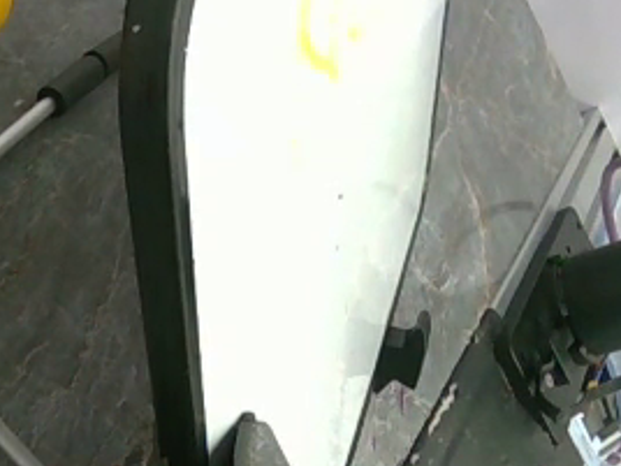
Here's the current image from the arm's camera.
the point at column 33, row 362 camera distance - 0.243 metres
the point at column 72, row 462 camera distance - 0.242 metres
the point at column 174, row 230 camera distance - 0.099 metres
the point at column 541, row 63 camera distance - 0.738 metres
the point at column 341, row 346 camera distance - 0.241 metres
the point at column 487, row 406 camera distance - 0.459 metres
